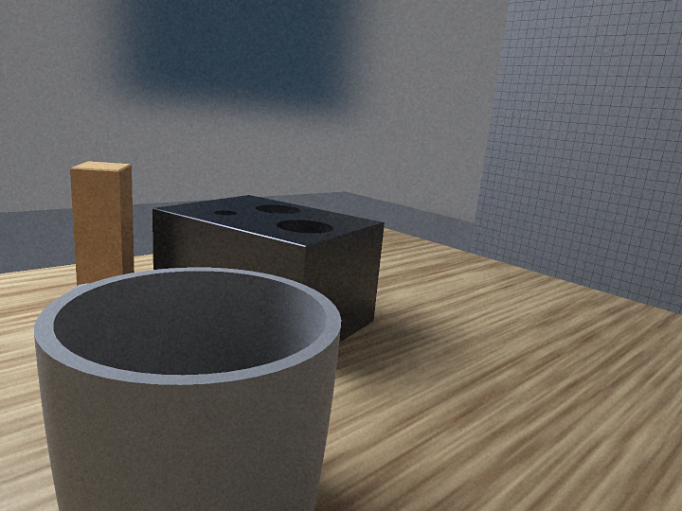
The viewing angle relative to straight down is 74 deg.
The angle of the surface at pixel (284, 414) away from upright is 2 deg.
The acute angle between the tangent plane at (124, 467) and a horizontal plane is 88 deg.
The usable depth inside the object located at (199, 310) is 0.063 metres.
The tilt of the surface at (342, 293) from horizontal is 90 deg.
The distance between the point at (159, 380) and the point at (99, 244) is 0.201 metres.
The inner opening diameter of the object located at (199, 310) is 0.074 metres.
